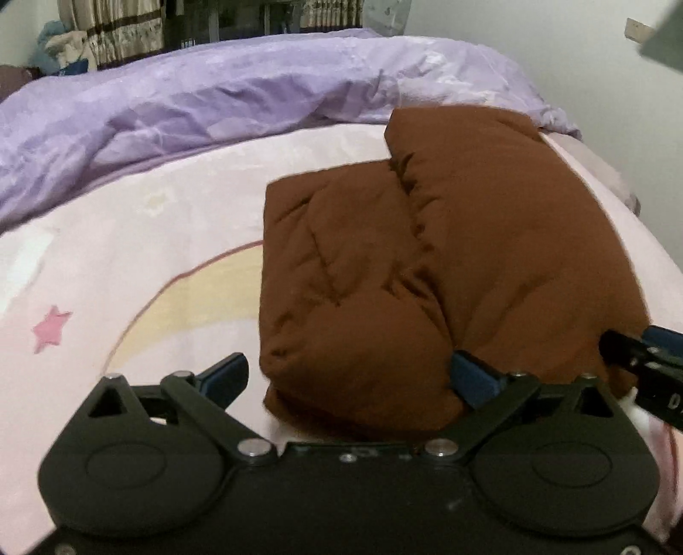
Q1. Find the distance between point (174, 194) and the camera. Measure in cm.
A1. 31.6

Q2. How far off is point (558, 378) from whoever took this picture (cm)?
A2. 11.3

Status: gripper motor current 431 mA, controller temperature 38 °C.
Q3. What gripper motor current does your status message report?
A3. 431 mA

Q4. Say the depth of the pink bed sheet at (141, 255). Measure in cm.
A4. 25.2

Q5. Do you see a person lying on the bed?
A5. No, nobody is lying on the bed.

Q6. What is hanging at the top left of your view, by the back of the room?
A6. A patterned curtain

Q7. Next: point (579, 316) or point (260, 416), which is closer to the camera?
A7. point (579, 316)

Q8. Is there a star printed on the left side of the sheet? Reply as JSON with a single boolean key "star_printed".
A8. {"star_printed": true}

